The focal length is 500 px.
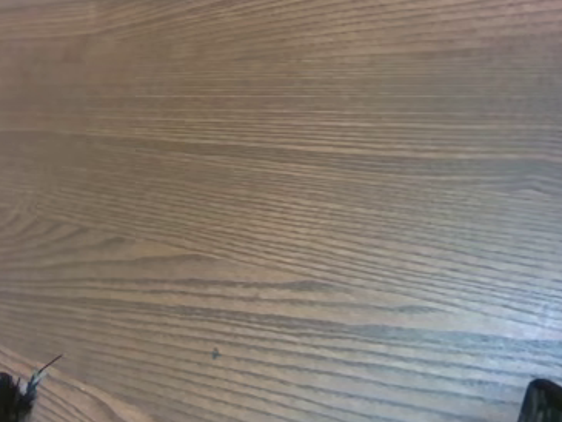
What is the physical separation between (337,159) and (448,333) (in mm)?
141

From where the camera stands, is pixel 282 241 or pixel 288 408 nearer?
pixel 288 408

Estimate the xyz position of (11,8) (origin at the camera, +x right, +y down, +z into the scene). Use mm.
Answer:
(-347, -261, 642)

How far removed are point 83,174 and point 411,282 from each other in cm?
32.2

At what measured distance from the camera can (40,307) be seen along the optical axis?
1.428ft

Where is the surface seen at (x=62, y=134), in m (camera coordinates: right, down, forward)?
(-0.222, -0.077, 0.506)

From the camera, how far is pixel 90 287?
1.375 ft

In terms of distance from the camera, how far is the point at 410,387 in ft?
0.942

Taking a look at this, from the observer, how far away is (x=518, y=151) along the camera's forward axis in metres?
0.307

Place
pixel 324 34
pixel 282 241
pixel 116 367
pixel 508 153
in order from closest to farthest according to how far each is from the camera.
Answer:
pixel 508 153
pixel 282 241
pixel 116 367
pixel 324 34

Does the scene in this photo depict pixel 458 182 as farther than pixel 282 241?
No

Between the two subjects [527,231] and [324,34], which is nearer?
[527,231]

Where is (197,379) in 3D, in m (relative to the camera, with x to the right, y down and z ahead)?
(-0.058, 0.118, 0.347)

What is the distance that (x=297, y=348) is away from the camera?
324mm

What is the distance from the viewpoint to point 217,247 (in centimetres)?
37.8

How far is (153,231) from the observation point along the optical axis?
411 millimetres

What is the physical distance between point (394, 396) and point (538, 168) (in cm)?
16.0

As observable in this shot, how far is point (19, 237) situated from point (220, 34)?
0.898ft

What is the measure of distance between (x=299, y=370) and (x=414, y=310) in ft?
0.271

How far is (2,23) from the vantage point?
642 mm

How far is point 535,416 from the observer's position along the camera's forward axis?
8.9 cm

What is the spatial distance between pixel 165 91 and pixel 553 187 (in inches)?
13.00

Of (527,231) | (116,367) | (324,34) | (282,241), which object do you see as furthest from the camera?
(324,34)
